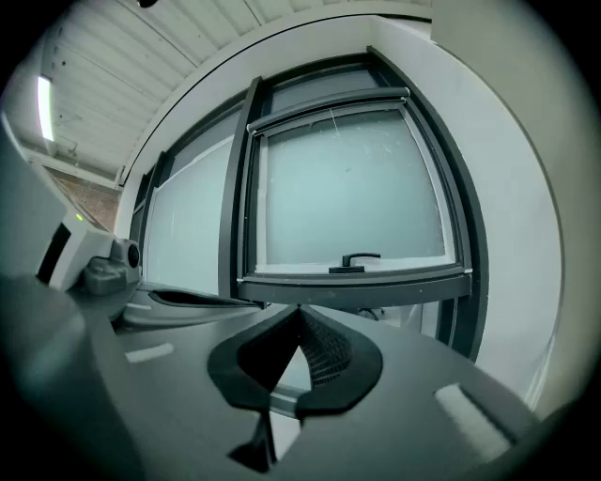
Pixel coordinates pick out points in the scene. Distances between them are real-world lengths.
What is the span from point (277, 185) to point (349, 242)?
522 millimetres

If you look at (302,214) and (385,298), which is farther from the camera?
(302,214)

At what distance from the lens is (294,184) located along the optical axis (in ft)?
2.54

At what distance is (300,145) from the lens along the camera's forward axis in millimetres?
789

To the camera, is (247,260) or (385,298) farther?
(247,260)

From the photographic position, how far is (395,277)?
47.8 cm

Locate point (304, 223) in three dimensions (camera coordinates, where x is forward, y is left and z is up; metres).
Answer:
(0.730, -0.033, 0.054)

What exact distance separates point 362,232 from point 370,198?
166 mm

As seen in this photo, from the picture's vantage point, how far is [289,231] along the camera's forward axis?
75.7 centimetres

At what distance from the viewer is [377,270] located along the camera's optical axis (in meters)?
0.56

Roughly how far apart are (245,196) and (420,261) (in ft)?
3.02

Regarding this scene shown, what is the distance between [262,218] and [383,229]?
63.1cm

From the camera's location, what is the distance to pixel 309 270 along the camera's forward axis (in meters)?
0.67

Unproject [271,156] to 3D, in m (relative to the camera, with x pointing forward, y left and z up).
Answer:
(0.857, 0.173, 0.506)

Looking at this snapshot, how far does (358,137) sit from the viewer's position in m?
0.66

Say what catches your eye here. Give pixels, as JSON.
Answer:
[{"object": "grey bar", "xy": [329, 101]}]

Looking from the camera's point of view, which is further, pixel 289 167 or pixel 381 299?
pixel 289 167

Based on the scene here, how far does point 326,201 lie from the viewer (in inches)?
27.47
